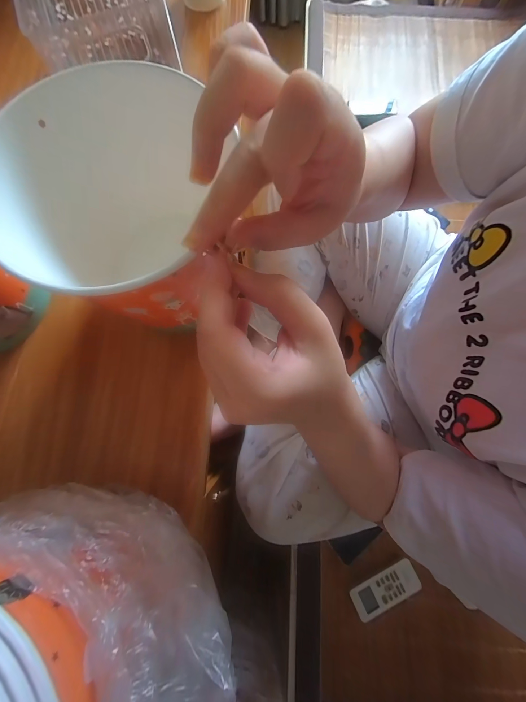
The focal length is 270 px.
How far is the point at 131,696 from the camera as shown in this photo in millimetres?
135

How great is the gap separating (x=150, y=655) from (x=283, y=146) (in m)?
0.266

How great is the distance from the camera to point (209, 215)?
12.5 centimetres

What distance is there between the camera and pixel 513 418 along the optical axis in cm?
21.3

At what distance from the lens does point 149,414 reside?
260 millimetres

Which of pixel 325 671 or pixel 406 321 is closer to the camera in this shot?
pixel 406 321

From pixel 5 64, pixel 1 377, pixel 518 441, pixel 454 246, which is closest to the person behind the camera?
pixel 518 441

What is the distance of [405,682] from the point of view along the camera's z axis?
50.1cm

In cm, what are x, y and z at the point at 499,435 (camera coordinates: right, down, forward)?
(18.8, 6.7, 21.3)

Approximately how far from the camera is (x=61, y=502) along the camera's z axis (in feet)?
0.638

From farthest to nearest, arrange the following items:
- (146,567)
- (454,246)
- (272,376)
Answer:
(454,246) → (146,567) → (272,376)

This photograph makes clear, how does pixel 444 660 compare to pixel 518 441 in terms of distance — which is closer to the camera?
pixel 518 441

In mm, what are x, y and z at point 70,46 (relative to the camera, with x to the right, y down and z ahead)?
(-254, -401, 354)

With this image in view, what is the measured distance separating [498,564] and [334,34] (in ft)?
4.166

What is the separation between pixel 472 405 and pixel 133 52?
589mm

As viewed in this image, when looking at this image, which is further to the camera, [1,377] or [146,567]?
[1,377]

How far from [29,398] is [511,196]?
1.612 ft

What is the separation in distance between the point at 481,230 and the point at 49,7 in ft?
2.083

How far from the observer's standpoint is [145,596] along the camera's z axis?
0.167 m

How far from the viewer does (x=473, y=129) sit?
0.764 feet

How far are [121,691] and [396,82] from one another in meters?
1.293

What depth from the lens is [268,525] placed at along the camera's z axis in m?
0.354

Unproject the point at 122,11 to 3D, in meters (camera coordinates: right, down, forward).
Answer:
(-0.194, -0.467, 0.368)
